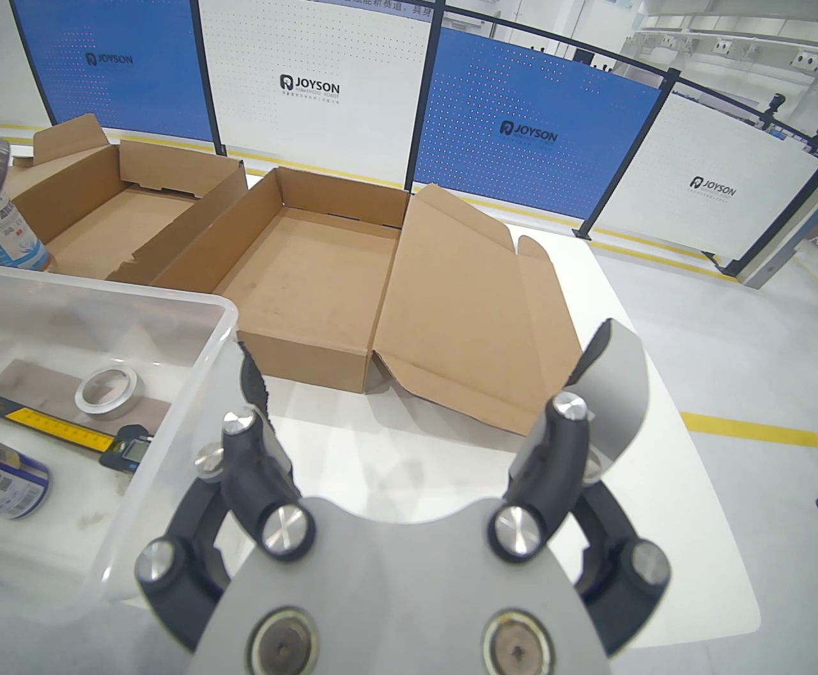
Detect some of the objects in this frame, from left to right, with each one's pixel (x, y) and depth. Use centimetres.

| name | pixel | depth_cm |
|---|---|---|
| open cardboard box | [103, 209] | 42.7 |
| silver tape roll | [109, 392] | 26.0 |
| yellow black digital caliper | [124, 451] | 22.1 |
| open cardboard box | [324, 275] | 41.1 |
| white barrier panel | [331, 87] | 194.1 |
| blue barrier panel | [503, 121] | 197.6 |
| white barrier panel | [702, 178] | 201.8 |

